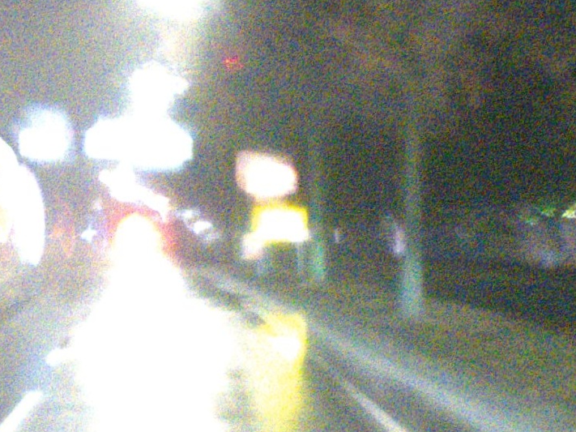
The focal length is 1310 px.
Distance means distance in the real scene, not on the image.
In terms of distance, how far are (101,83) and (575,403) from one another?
64.2 meters

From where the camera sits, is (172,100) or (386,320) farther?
(172,100)

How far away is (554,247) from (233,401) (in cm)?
2518

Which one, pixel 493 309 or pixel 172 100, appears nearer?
pixel 493 309

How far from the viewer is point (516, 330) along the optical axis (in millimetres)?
17902

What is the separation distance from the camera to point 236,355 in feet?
111

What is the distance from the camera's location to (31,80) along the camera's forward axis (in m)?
72.3

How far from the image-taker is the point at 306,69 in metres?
33.9

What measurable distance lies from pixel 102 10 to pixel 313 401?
142ft

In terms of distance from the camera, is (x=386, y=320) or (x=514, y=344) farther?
(x=386, y=320)

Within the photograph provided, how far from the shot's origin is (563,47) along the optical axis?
17.3 m

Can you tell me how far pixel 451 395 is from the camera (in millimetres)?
11528

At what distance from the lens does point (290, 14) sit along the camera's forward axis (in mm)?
30619

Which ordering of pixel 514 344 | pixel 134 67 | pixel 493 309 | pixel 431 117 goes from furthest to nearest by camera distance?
pixel 134 67 > pixel 493 309 > pixel 431 117 > pixel 514 344

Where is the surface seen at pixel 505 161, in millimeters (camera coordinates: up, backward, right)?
(1909, -49139, 8039)

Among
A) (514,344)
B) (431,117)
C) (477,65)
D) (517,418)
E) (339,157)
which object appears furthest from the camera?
(339,157)

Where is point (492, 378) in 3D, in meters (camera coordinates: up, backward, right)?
(-1.41, -12.08, 1.86)

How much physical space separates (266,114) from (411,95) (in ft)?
50.8

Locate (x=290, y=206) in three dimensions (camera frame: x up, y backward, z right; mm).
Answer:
(241, -33889, 51)

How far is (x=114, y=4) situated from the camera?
7253 centimetres

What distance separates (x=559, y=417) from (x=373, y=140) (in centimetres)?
2444

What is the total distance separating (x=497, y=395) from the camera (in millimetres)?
10801

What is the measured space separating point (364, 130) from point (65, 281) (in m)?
36.0
